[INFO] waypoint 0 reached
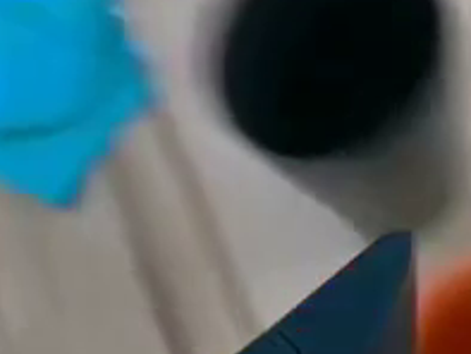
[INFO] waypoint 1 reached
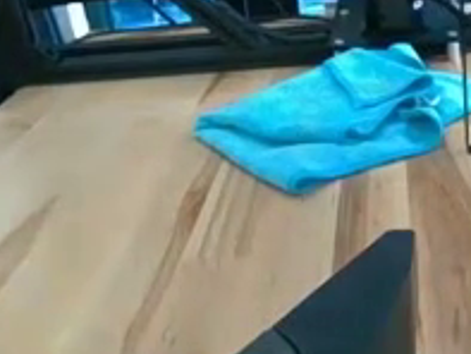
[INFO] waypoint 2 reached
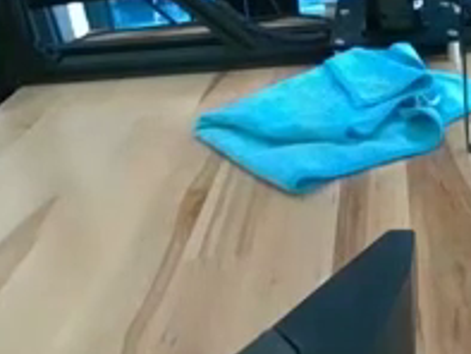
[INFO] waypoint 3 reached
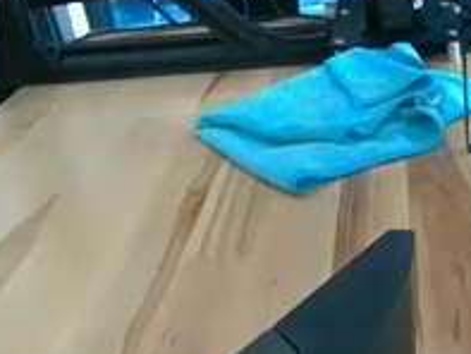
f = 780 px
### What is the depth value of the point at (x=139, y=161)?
approx. 24.4 in

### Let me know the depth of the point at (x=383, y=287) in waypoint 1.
approx. 3.3 in

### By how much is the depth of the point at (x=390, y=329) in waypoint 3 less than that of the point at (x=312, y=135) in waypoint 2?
19.7 in

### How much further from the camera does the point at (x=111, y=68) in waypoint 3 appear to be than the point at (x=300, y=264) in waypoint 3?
approx. 14.4 in

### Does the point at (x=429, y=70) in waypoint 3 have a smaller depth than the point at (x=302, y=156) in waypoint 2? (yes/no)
no

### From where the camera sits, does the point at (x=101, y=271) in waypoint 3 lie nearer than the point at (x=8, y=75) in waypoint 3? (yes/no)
yes

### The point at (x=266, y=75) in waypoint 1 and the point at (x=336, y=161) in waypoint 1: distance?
approx. 9.4 in

